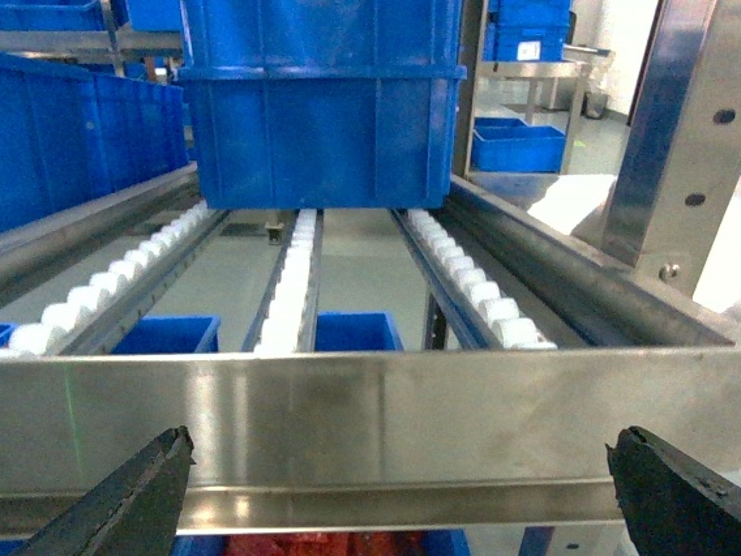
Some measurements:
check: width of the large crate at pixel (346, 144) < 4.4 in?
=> No
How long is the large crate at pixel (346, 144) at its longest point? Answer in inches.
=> 12.6 in.
